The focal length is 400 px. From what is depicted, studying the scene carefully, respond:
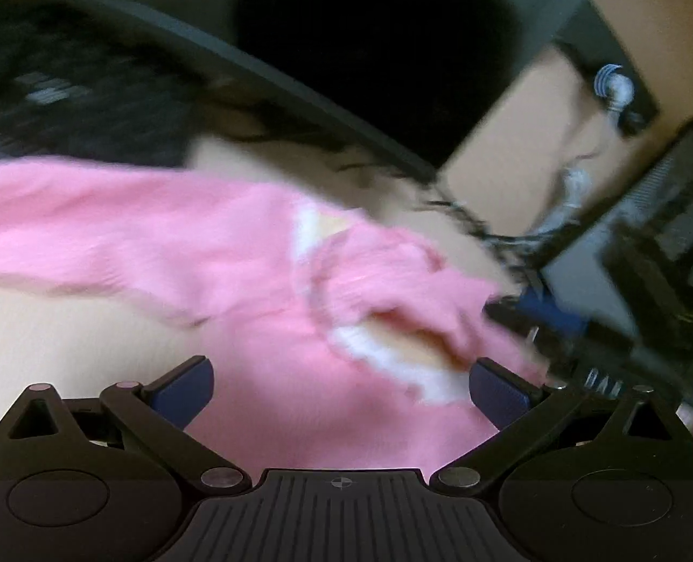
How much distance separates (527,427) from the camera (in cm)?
7.7

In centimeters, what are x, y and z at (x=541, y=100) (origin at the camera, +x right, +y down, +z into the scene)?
(27.6, -25.1, 48.2)

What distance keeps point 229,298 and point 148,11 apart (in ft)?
0.69

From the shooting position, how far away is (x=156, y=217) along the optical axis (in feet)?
0.80

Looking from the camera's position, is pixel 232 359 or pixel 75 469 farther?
pixel 232 359

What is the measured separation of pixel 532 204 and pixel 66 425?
678 mm

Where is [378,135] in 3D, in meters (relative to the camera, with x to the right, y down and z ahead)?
(0.025, -0.111, 0.295)

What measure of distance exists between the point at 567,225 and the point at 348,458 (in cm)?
55.7

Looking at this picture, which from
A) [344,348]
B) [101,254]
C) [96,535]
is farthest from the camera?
[344,348]

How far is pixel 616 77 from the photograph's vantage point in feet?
1.32

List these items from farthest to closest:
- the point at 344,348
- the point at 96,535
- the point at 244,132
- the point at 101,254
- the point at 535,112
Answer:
the point at 535,112
the point at 244,132
the point at 344,348
the point at 101,254
the point at 96,535

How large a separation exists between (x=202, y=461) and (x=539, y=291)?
63.2 centimetres

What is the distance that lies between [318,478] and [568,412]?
5.9 centimetres

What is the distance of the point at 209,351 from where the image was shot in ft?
0.75

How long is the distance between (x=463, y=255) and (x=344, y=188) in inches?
7.85

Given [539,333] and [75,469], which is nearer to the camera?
[75,469]

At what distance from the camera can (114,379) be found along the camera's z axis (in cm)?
18.1

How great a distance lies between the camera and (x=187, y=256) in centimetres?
25.6

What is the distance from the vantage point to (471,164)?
55.3cm

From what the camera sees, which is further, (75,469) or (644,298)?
(644,298)

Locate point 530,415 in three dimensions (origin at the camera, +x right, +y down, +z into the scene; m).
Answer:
(0.041, 0.031, 0.081)

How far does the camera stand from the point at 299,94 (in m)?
0.27

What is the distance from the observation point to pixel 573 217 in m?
0.59
